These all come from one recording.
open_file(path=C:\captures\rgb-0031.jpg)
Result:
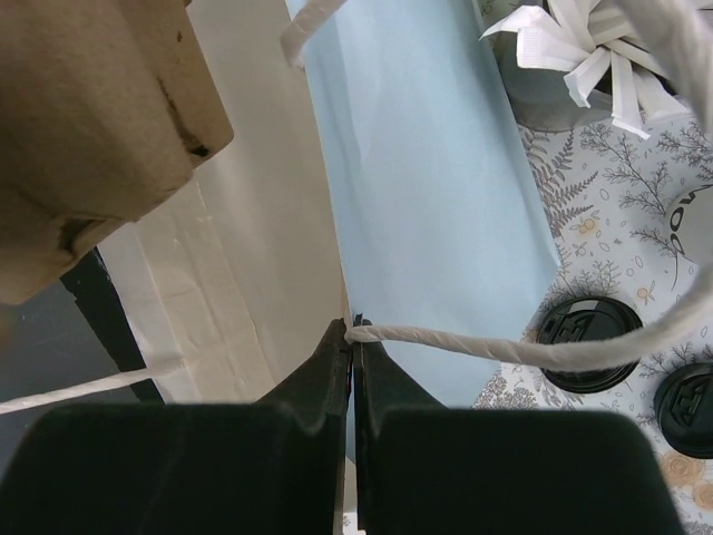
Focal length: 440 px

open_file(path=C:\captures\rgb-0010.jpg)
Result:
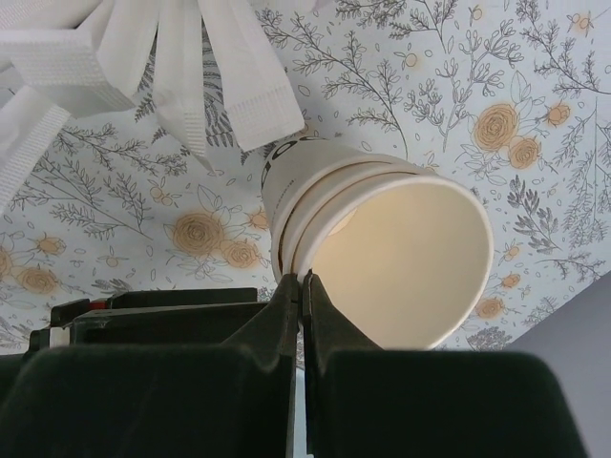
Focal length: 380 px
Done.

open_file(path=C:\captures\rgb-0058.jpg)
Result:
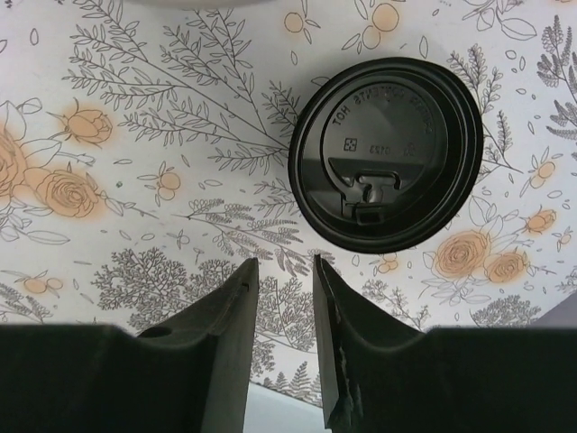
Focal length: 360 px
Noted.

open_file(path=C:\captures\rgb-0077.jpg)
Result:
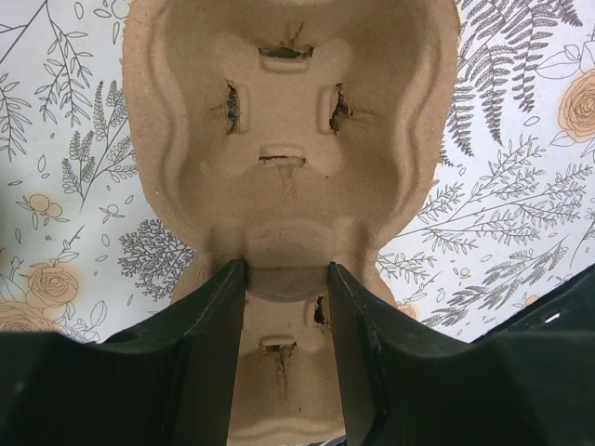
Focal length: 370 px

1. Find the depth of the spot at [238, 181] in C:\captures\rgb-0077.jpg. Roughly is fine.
159 mm.
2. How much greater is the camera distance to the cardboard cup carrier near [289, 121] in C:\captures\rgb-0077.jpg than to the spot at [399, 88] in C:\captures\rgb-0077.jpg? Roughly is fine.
35 mm.
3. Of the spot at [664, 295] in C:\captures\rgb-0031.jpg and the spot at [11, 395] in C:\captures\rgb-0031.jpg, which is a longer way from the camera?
The spot at [11, 395] in C:\captures\rgb-0031.jpg.
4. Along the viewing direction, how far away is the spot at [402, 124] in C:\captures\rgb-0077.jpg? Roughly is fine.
128 mm.
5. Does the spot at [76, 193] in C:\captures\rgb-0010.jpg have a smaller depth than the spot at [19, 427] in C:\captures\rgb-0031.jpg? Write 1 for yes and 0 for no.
1
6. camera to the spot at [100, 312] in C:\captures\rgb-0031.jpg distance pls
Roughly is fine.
466 mm.
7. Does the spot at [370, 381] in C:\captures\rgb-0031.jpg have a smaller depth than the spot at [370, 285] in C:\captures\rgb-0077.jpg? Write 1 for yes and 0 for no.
1
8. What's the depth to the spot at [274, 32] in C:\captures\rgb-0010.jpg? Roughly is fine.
253 mm.
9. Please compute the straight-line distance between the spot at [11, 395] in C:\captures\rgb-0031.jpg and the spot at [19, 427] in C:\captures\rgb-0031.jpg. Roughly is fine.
39 mm.
